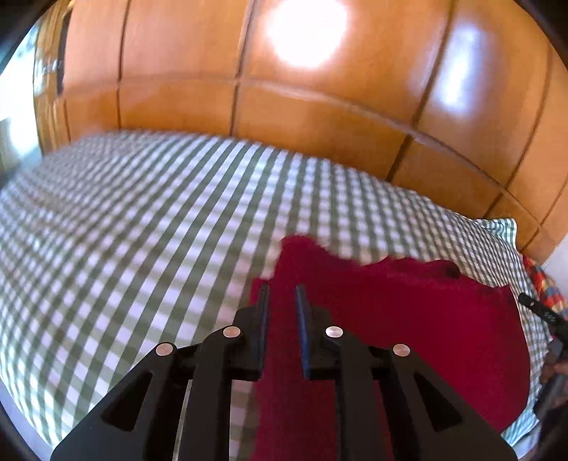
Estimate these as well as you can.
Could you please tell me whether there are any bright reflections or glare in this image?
Yes, bright glare near the top.
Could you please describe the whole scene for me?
A crumpled dark red cloth lies on a surface covered in grey-green and white striped fabric. Behind it is a curved, shiny brown panelled backing that reflects the light. Black gripper parts with round fasteners reach in from the bottom, and part of another dark mechanical device is visible at the right edge.
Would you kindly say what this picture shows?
It shows a dark red cloth lying on a striped, bed-like surface in front of a glossy brown panelled backing, with black gripper parts in the foreground.
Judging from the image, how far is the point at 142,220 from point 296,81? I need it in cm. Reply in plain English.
Straight-line distance, the point at 142,220 to point 296,81: 39.8 cm.
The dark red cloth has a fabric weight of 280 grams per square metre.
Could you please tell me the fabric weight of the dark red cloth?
The dark red cloth has a fabric weight of 280 grams per square metre.
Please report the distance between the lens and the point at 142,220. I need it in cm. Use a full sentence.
Relative to the camera, the point at 142,220 sits at a depth of 24.6 cm.
